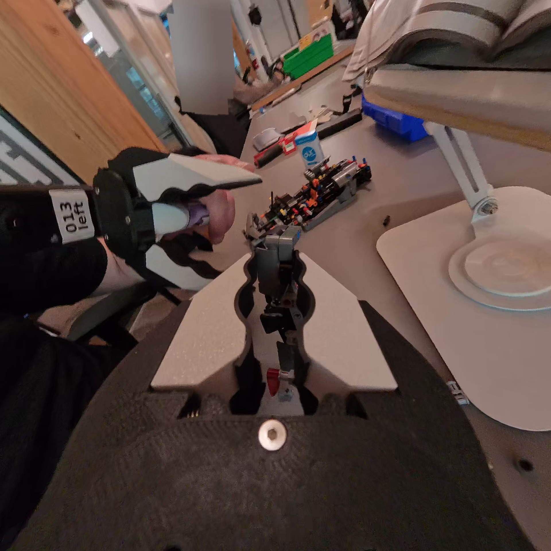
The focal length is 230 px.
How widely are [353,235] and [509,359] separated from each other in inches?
8.39

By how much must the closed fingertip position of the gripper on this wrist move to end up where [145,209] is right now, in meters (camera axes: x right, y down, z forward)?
(-0.107, -0.040, 0.038)

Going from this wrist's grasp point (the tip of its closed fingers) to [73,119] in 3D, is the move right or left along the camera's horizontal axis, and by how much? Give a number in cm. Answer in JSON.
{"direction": "left", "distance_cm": 45.2}

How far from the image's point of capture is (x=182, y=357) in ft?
0.231

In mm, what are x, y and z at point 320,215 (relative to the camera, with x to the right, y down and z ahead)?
(76, -101, 386)

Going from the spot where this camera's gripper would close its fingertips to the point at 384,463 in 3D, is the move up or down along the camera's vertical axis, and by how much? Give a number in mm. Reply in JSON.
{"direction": "down", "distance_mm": 52}

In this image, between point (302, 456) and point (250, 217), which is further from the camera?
point (250, 217)

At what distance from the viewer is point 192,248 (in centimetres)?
22.1

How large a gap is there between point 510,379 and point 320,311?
0.580ft

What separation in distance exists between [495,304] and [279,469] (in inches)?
9.26

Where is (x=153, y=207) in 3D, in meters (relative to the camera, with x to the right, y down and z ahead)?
(-0.101, -0.056, 0.192)

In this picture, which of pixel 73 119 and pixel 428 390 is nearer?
pixel 428 390

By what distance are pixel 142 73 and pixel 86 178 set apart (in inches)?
161.02

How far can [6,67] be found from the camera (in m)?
0.454

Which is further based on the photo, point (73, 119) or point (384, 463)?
point (73, 119)

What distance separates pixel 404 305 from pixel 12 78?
2.694ft

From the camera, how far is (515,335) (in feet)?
0.583

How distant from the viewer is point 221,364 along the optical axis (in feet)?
0.223

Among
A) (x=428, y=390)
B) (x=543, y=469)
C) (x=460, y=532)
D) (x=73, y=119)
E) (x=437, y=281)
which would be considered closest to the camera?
(x=460, y=532)

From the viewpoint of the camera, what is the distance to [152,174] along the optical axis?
0.162 m

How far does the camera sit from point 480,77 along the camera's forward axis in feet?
0.316

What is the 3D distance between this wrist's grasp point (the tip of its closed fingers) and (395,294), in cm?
16.4

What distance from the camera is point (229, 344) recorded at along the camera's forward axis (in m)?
0.074

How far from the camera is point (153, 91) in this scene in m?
3.504

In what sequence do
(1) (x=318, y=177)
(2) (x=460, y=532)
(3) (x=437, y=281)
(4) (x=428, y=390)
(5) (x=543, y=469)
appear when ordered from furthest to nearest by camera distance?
(1) (x=318, y=177) → (3) (x=437, y=281) → (5) (x=543, y=469) → (4) (x=428, y=390) → (2) (x=460, y=532)

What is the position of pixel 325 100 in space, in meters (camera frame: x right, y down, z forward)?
(0.206, -0.718, 0.947)

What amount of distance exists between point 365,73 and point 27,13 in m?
0.682
